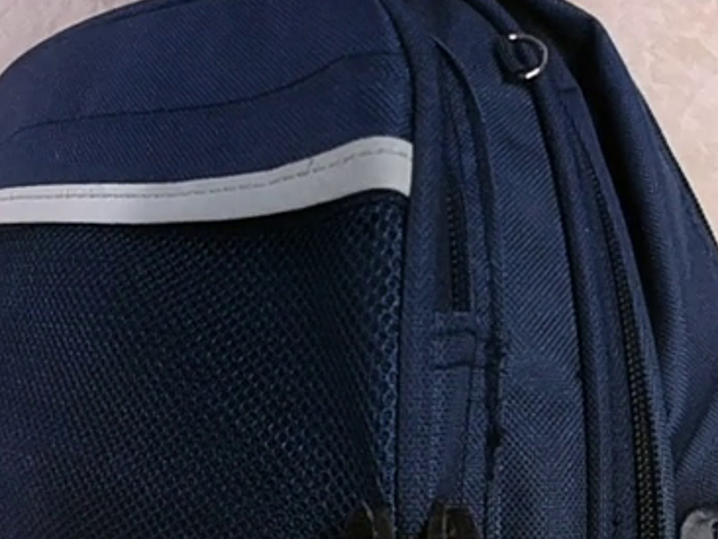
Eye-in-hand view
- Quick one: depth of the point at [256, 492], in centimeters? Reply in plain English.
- Around 10.4 cm.
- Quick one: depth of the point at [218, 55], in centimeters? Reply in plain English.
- Around 13.4 cm.
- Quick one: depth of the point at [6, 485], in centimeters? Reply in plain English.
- Around 12.2 cm.
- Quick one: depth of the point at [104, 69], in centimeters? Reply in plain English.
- Around 14.5 cm.
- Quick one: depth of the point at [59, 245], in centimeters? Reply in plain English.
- Around 13.1 cm.
